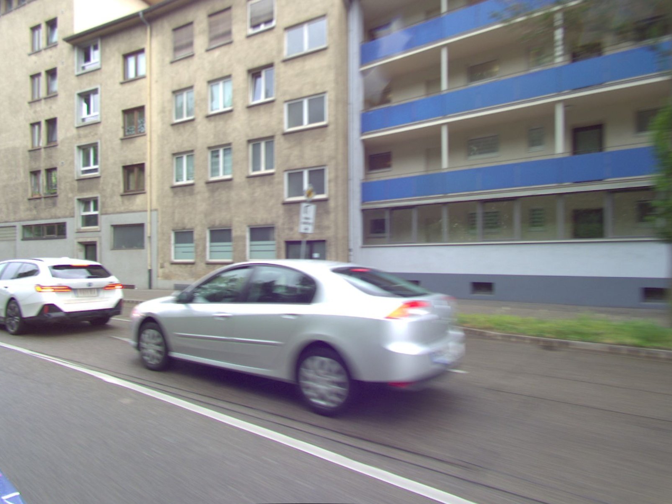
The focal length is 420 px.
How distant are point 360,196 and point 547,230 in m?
6.46

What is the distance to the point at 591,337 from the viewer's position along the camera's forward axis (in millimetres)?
7844

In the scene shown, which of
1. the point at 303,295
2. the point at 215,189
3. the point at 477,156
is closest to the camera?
the point at 303,295

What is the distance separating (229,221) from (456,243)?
9089 millimetres

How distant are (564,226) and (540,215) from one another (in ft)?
2.73

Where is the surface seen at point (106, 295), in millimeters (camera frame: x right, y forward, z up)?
(-4812, 8479, -894)

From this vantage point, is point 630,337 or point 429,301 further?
point 630,337

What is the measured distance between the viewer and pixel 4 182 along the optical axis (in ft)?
80.1

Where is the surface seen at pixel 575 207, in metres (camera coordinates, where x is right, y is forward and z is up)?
(7.47, 13.67, 1.36)

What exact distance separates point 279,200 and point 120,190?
960 cm

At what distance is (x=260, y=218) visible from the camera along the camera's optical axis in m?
16.7

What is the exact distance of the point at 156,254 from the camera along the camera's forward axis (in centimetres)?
1943

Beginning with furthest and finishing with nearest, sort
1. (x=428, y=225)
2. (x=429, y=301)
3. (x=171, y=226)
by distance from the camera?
(x=171, y=226) > (x=428, y=225) > (x=429, y=301)

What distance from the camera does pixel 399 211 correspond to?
1688cm

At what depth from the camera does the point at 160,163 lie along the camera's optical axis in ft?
63.5

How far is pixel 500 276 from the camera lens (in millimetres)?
13516

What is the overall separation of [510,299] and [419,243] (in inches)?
135

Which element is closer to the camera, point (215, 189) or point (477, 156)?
point (477, 156)

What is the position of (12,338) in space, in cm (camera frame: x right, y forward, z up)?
(-613, 756, -160)

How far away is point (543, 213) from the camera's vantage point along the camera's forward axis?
14.3 m

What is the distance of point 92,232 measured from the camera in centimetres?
2115

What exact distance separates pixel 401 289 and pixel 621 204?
470 inches

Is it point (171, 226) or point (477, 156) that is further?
point (171, 226)
